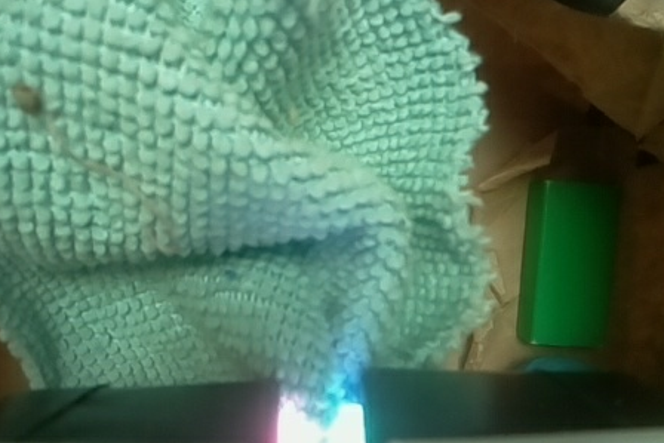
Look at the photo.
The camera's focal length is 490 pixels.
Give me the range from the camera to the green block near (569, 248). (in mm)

About 181 millimeters

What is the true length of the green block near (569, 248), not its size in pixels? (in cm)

About 6.2 centimeters

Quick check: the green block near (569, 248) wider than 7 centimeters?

No

